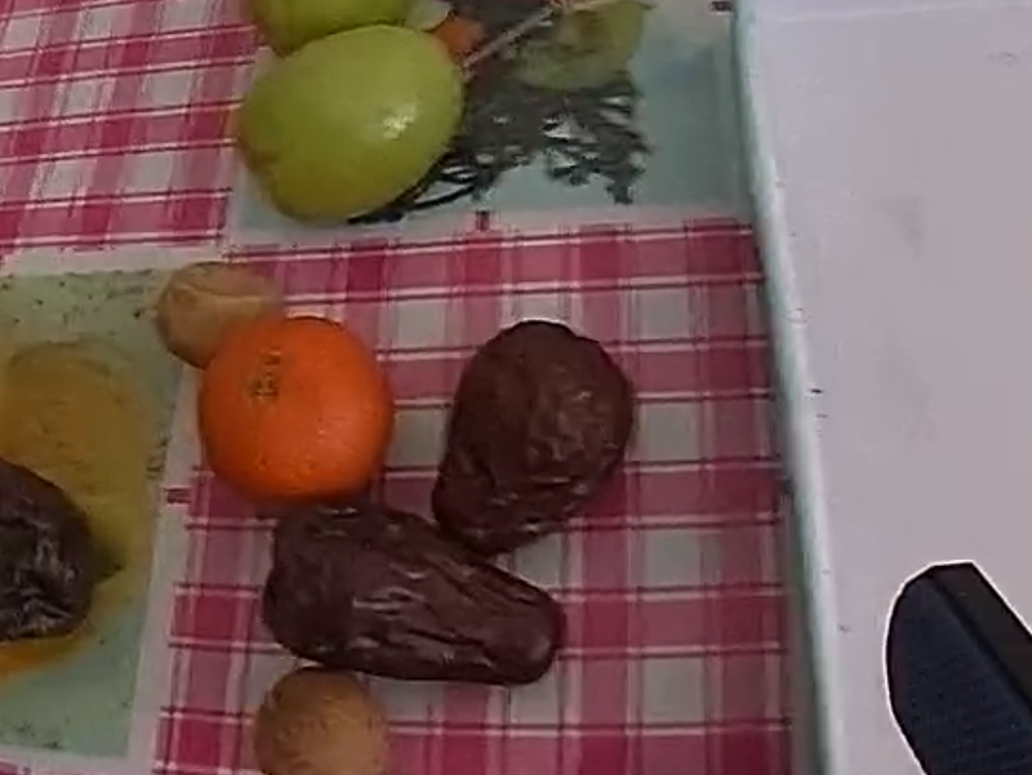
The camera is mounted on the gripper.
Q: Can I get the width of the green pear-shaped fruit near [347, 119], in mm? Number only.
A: 49
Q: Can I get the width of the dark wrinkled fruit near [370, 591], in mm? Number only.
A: 28
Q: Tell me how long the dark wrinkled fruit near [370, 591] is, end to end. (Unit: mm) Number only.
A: 53
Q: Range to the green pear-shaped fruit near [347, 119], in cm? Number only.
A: 24.4
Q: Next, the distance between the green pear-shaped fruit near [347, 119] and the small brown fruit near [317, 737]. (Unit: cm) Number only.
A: 12.4
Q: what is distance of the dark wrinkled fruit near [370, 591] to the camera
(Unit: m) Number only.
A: 0.194
